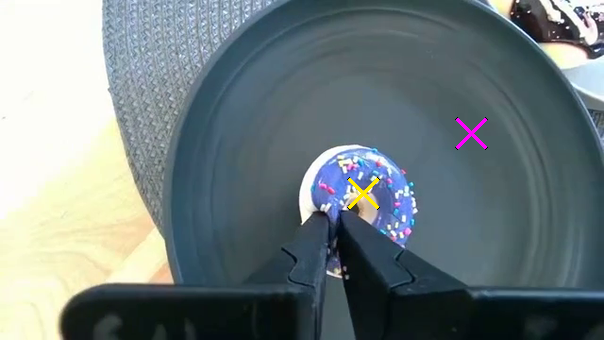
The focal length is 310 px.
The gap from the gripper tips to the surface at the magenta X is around 0.10 m.
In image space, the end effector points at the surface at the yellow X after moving up.
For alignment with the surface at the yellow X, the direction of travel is right.
